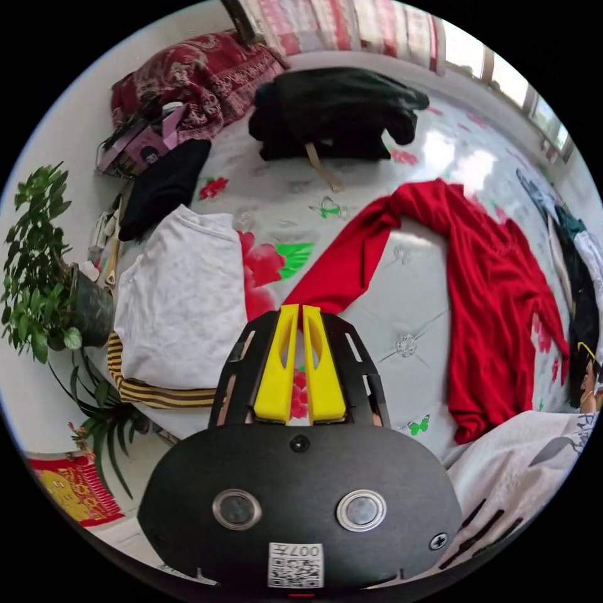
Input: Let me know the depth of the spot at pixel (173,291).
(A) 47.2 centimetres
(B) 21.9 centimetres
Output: (B)
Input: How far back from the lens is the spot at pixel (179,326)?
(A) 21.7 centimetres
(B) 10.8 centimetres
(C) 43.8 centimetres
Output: (A)
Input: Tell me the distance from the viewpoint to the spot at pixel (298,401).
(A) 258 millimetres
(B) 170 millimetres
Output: (A)
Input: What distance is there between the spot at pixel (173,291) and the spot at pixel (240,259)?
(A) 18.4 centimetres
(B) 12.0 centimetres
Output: (B)
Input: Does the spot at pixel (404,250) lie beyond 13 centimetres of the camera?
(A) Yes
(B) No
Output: (A)
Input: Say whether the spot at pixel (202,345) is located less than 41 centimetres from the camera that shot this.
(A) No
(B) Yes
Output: (B)
